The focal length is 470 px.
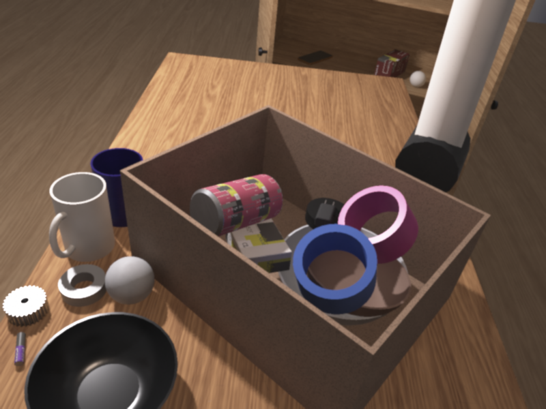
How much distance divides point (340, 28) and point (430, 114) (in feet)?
4.360

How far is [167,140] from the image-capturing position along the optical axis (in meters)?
1.016

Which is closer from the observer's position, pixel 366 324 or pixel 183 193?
pixel 366 324

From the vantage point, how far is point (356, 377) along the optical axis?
478mm

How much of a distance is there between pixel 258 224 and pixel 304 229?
0.286 feet

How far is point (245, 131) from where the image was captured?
0.794 metres

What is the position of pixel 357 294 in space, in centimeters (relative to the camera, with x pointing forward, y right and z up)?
(53.0, 9.5, -10.2)

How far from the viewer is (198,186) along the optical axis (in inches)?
30.28

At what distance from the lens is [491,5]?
0.609 m

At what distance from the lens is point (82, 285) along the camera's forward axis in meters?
0.689

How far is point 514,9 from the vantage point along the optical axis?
121.1 centimetres

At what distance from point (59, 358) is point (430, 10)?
148.3cm

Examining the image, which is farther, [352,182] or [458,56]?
[352,182]

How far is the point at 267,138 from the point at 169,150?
8.71 inches

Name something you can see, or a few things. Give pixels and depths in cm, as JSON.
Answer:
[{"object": "plug", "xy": [325, 215], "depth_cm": 69.9}, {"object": "can", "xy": [236, 204], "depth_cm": 60.6}, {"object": "mug", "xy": [82, 218], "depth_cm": 67.3}]

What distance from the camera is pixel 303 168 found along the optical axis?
0.820 metres

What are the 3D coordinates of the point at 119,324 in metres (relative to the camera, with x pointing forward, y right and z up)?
(0.605, -0.196, -0.154)

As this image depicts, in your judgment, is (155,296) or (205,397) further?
(155,296)
